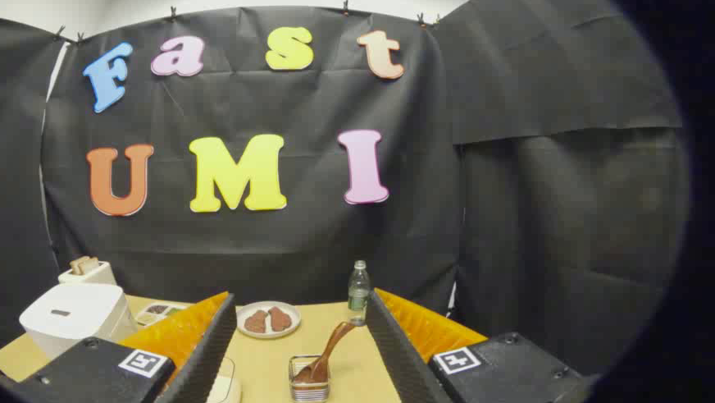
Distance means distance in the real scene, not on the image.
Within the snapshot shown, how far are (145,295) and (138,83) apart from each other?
0.99 metres

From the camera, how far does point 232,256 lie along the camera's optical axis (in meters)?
0.86

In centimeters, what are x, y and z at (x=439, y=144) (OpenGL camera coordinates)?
(36.7, 27.1, -109.3)

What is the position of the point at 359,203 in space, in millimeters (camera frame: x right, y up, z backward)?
(9, -7, -1002)

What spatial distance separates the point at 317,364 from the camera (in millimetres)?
422

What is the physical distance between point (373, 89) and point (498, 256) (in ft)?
3.03

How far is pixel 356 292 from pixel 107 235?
2.970 feet

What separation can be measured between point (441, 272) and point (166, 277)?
3.795ft

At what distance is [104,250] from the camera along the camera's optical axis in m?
0.60

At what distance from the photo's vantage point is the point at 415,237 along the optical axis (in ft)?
3.56

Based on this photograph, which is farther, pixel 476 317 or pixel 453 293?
pixel 453 293

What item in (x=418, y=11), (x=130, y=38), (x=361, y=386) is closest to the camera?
(x=361, y=386)

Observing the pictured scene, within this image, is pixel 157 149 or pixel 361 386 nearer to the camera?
pixel 361 386

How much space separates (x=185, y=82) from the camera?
2.508 feet

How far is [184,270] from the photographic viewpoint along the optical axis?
0.79 m

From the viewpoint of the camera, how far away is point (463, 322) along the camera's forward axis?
105.5cm

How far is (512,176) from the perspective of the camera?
0.88 m
